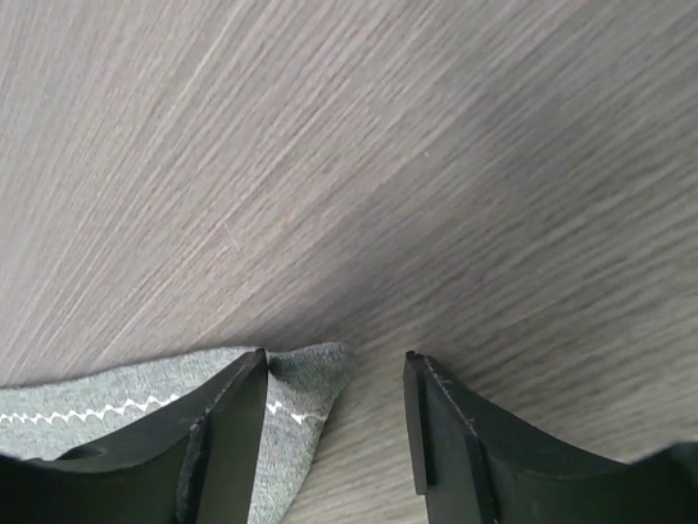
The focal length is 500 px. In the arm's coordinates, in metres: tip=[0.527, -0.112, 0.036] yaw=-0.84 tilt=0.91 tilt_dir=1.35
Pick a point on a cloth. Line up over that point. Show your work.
Cloth: at (23, 423)
Spot straight below the gripper: (369, 355)
Error right in the picture ≈ -0.280 m
Error up in the picture ≈ -0.095 m
Picture right, in the arm's axes = (cos(yaw), sin(yaw)) = (cos(-0.84), sin(-0.84)) = (0.667, -0.745)
Picture up, in the arm's axes = (-sin(yaw), cos(yaw)) = (0.745, 0.667)
Move = error right * picture right + error up * picture up = -0.280 * (0.667, -0.745) + (-0.095) * (0.745, 0.667) = (-0.258, 0.145) m
Goal = tip + move = (0.527, -0.112) + (-0.258, 0.145) = (0.269, 0.033) m
Distance to move = sqrt((-0.258)^2 + 0.145^2) = 0.296 m
Lined up to begin with (within 0.02 m)? 0.296 >= 0.02, so no
